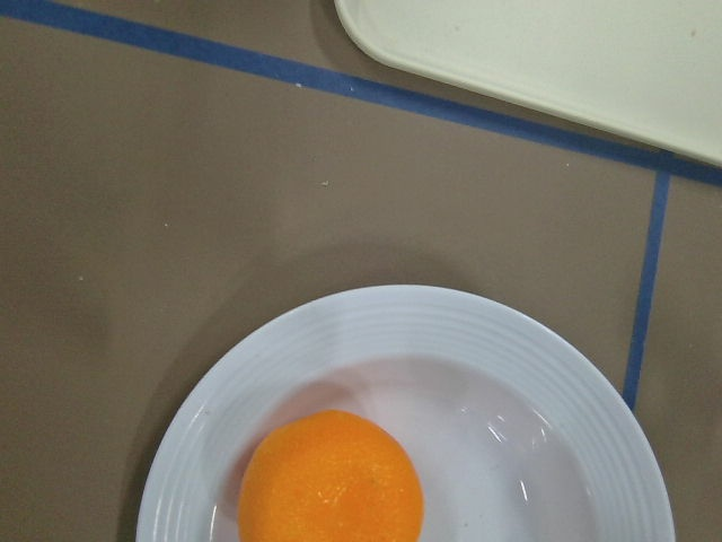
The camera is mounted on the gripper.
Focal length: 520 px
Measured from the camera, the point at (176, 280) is 0.230 m away.
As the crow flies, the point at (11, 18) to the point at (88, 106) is 0.043 m.
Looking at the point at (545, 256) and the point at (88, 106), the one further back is the point at (545, 256).
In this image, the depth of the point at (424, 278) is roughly 0.261 m.
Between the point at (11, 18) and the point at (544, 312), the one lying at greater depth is the point at (544, 312).
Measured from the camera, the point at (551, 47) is 0.270 m away.
